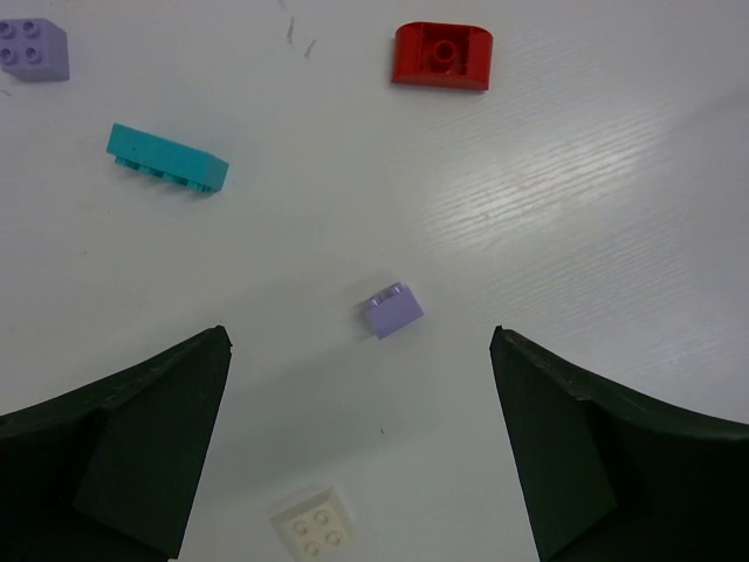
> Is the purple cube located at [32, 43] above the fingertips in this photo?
yes
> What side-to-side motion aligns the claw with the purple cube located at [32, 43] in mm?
left 211
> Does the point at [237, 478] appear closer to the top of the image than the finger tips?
no
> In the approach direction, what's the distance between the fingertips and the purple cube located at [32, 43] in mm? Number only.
221
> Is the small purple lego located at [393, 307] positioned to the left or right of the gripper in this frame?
right
